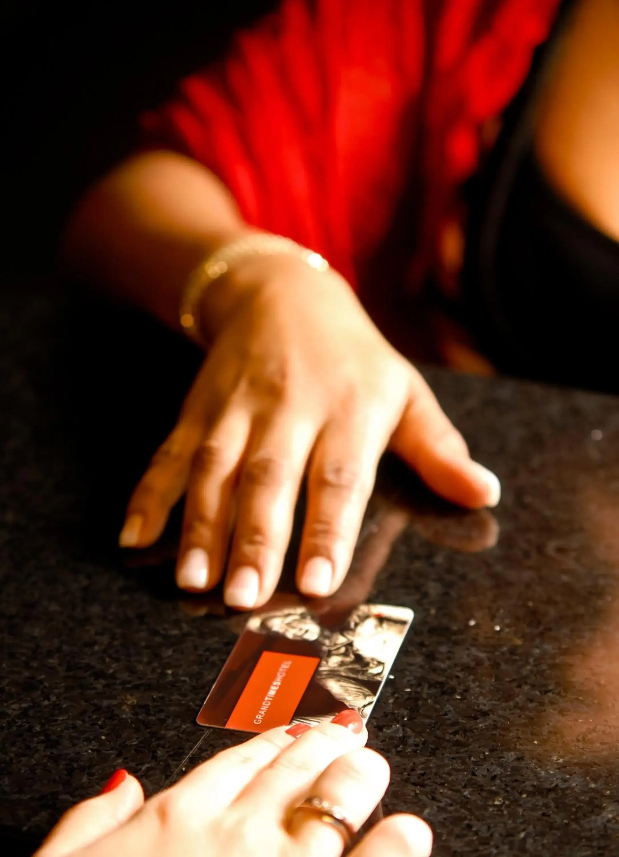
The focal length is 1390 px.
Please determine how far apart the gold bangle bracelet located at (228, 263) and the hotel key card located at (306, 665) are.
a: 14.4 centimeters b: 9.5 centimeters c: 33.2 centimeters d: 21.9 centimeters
d
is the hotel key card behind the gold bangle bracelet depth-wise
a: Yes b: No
b
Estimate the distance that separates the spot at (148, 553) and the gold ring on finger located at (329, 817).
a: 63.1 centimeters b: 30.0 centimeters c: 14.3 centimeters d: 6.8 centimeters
c
